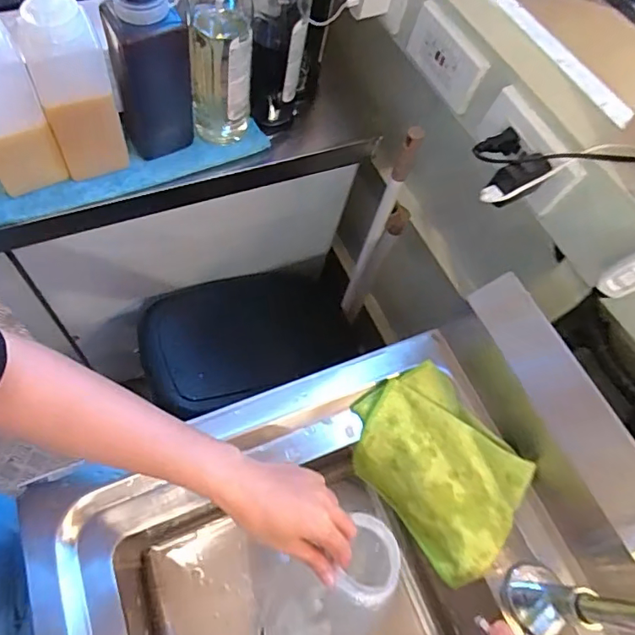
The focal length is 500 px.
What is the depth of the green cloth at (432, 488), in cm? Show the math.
Edges: (361, 395), (495, 563)
Real size ≈ 21.6 cm
Size in the image = √((495 - 361)² + (563 - 395)²) = 215 px
Depth = focal length × real size / size in the image = 500 × 21.6 / 215 = 50.2 cm
